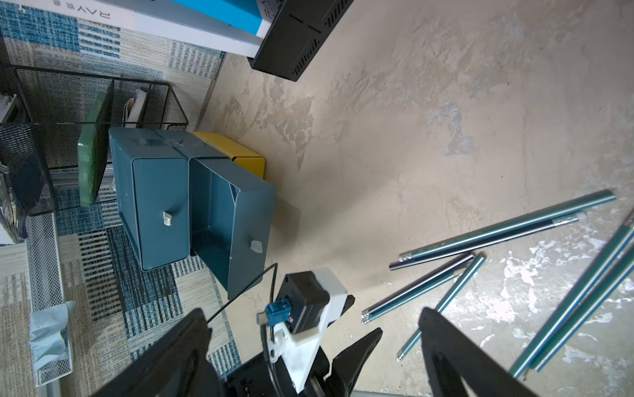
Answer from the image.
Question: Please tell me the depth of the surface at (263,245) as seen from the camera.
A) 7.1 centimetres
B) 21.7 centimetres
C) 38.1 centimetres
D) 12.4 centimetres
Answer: C)

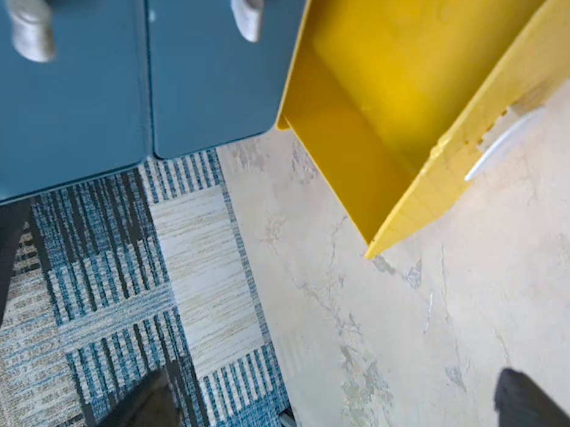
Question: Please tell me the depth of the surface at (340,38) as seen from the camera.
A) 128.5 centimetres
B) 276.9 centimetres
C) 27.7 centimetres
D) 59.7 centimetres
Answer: C)

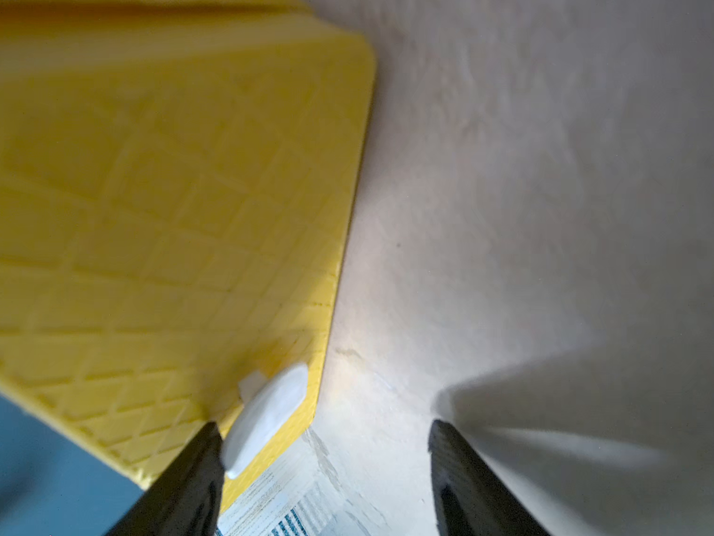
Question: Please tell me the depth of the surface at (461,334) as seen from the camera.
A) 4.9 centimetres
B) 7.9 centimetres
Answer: B)

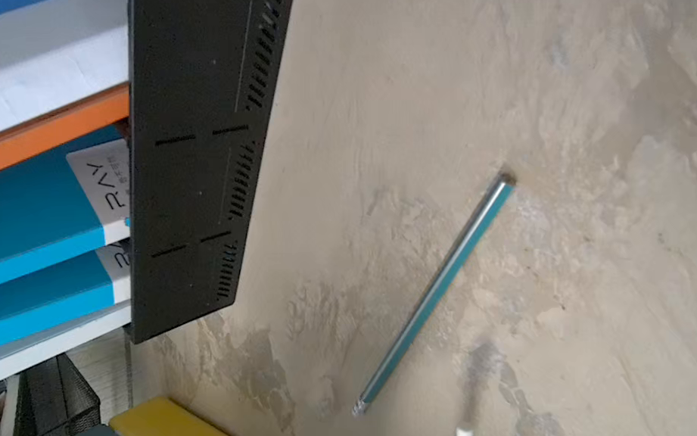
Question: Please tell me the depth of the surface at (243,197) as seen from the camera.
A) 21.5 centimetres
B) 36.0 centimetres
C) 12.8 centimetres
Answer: B)

